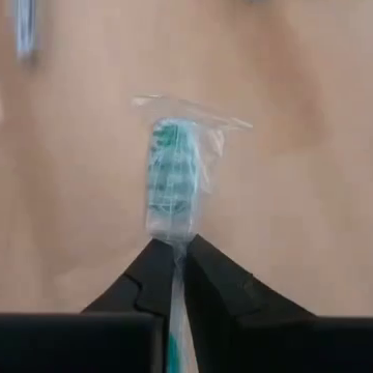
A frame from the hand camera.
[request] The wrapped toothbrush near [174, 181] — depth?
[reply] 10.4 cm
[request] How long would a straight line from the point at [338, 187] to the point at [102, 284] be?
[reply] 10.8 cm
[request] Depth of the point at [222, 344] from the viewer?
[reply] 6.6 cm
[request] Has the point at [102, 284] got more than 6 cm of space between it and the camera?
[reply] yes
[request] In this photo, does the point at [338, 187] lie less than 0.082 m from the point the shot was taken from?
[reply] no
